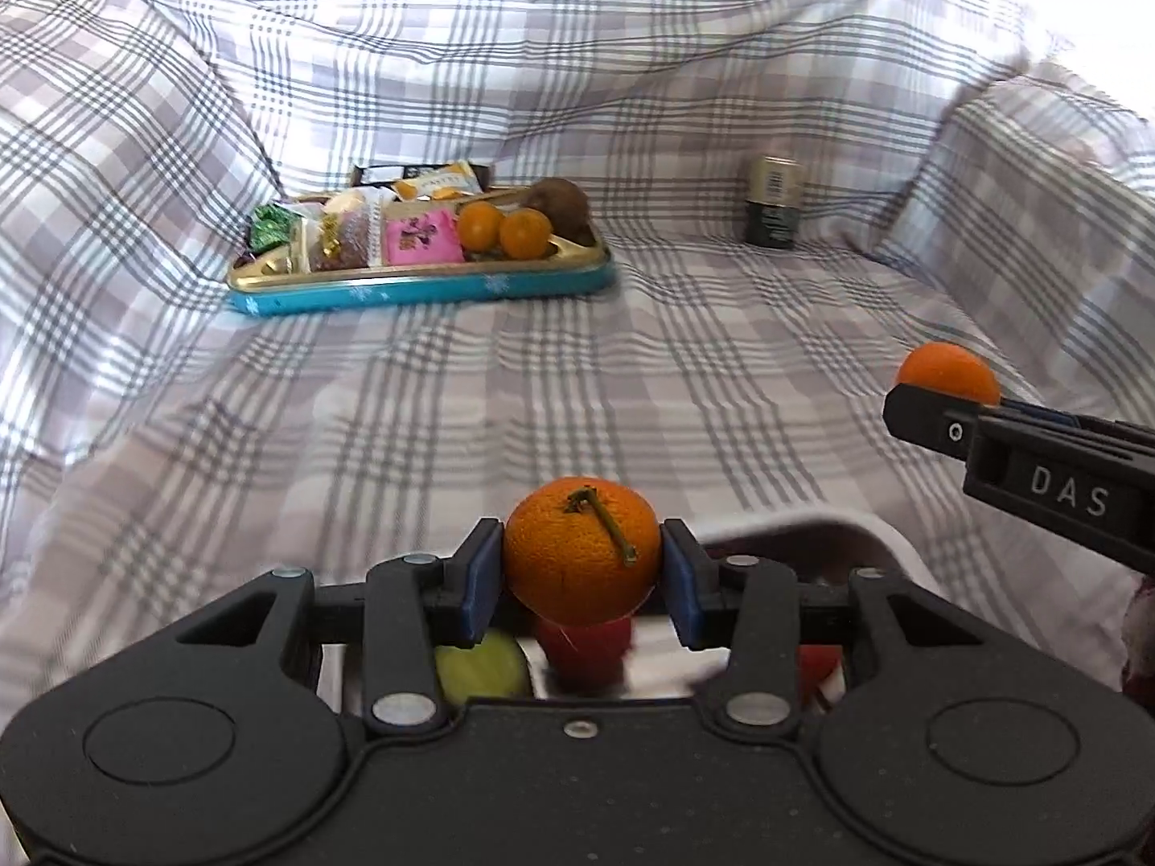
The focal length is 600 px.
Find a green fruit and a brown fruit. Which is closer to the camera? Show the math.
Green fruit: at (482, 673), depth ~ 18.6 cm
Brown fruit: at (562, 199), depth ~ 45.2 cm
Compare the depths: 18.6 < 45.2
Closer to the camera: green fruit
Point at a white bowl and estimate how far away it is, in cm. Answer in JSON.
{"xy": [884, 536], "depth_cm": 24.1}
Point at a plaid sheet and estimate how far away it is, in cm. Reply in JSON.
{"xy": [739, 367], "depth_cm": 37.7}
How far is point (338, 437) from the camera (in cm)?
28.7
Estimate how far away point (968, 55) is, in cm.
49.1
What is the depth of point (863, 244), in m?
0.578
